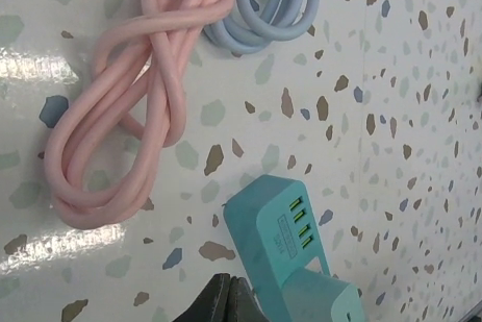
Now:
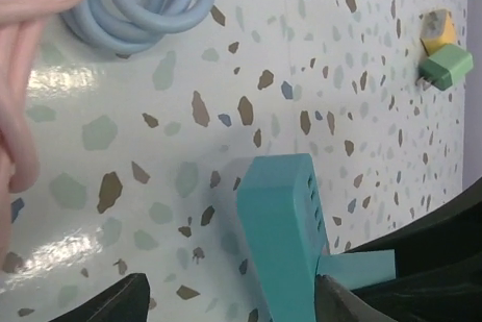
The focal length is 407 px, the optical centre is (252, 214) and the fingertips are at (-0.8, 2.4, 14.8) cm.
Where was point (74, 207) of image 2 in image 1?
[189, 168]
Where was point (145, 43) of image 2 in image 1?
[257, 46]
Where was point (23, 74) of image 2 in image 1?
[184, 63]
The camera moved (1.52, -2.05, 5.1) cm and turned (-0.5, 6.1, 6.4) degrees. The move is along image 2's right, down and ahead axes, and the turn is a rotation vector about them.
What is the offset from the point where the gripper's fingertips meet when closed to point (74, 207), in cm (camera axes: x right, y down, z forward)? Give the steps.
Match in image 1: (189, 168)
Lens distortion: small
With the camera's turn undone = (189, 168) rotated by (0.5, -6.1, -6.4) degrees = (139, 173)
Disparity in x = 139 - 74 = 65 px
Pixels from centre = 139 - 252 = -113 px
Depth = (focal length * move right - pixels from centre * move ahead) / disparity = (407 * 1.52 - (-113) * 5.1) / 65 = (618.64 - (-576.3)) / 65 = 1194.94 / 65 = 18.4 cm
Right of the camera = (x - centre x) * depth / focal length = (74 - 252) * 18.4 / 407 = -8.0 cm
Down from the camera = (y - centre y) * depth / focal length = (207 - 214) * 18.4 / 407 = -0.3 cm
From the fingertips = (right, down, depth) - fingertips = (-8.0, -0.3, 18.4) - (-0.8, 2.4, 14.8) = (-7.2, -2.7, 3.6) cm
Would closing now pinch that exact spot? no
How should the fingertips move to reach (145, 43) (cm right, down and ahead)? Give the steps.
Match in image 1: (257, 46)
Lens distortion: small
With the camera's turn undone = (257, 46) rotated by (0.5, -6.1, -6.4) degrees = (194, 44)
Disparity in x = 194 - 145 = 49 px
Pixels from centre = 194 - 252 = -58 px
Depth = (focal length * move right - pixels from centre * move ahead) / disparity = (407 * 1.52 - (-58) * 5.1) / 49 = (618.64 - (-295.8)) / 49 = 914.44 / 49 = 18.7 cm
Right of the camera = (x - centre x) * depth / focal length = (145 - 252) * 18.7 / 407 = -4.9 cm
Down from the camera = (y - centre y) * depth / focal length = (43 - 214) * 18.7 / 407 = -7.9 cm
From the fingertips = (right, down, depth) - fingertips = (-4.9, -7.9, 18.7) - (-0.8, 2.4, 14.8) = (-4.1, -10.3, 3.9) cm
Would closing now pinch that exact spot? no
